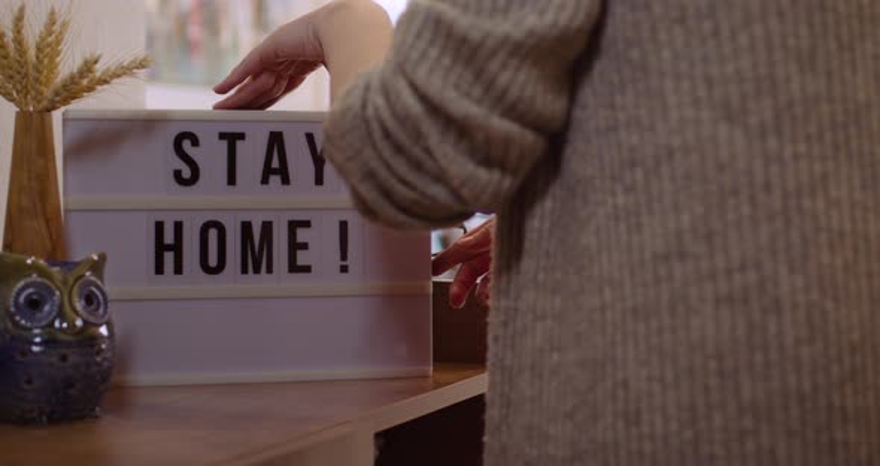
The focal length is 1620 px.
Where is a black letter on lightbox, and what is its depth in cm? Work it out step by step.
Pixel: (187, 159)
Endpoints: (185, 132), (187, 185)
Span in the image = √((187 - 185)² + (185 - 132)²) = 53 px
Physical span ≈ 4.4 cm
Distance = focal length × physical span / span in the image = 1620 × 4.4 / 53 = 134.5 cm
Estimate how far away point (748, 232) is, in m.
0.96
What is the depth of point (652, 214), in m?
0.97
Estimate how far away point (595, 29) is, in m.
1.00
